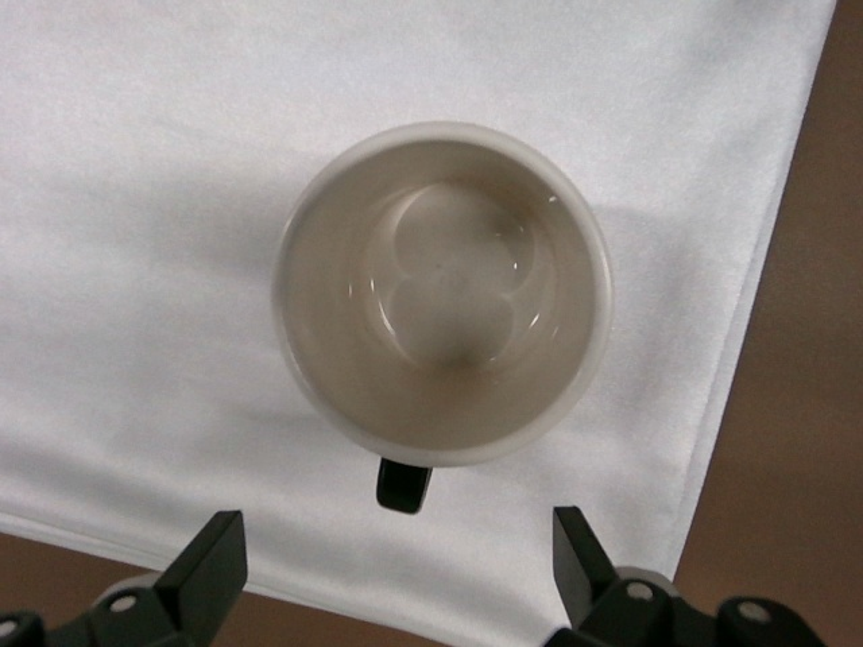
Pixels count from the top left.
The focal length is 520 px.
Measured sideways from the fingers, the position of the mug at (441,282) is 14 mm to the right.
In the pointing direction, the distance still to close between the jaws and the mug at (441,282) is 69 mm.
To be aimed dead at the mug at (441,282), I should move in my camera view up.
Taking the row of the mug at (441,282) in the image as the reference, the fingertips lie below it.
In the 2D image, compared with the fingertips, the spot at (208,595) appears lower.
